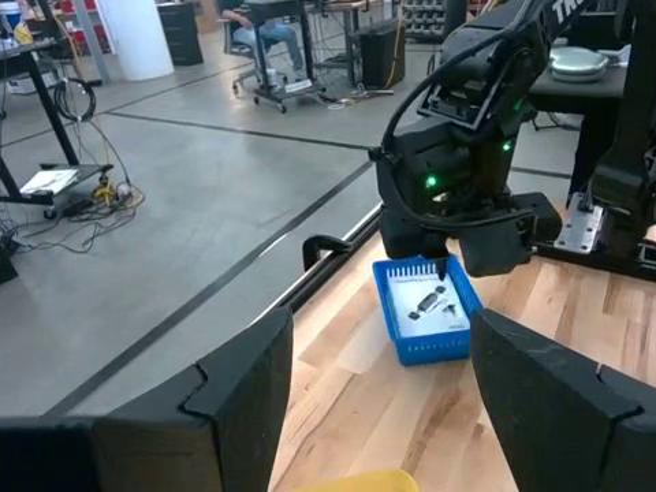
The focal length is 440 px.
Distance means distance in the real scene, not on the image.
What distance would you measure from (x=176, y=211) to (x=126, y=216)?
0.329m

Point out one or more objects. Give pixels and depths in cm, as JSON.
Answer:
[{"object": "blue bin", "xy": [425, 313], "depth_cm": 53.6}]

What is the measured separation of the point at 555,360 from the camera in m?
0.075

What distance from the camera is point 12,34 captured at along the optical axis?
2.776 meters

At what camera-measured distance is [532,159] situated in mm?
3109

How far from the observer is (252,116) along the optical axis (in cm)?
444.5

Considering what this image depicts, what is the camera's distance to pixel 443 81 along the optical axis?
0.388 meters

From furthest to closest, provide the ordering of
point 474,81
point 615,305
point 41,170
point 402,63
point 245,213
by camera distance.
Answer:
point 402,63 > point 41,170 > point 245,213 > point 615,305 > point 474,81

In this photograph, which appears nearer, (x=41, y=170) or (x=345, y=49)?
(x=41, y=170)

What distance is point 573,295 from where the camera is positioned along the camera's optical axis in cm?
58.3

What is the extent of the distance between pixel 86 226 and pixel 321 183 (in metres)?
1.514

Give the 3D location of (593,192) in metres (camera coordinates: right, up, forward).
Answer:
(0.353, 0.072, 0.573)

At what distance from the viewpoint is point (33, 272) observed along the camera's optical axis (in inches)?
94.96

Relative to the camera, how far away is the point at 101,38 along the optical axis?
5.563 m

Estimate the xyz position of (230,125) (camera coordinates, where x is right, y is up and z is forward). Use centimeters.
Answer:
(-92.4, 114.8, 424.7)

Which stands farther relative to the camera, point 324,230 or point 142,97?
point 142,97

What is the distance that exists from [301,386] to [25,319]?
2094 millimetres

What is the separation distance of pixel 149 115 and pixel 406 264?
4.861m
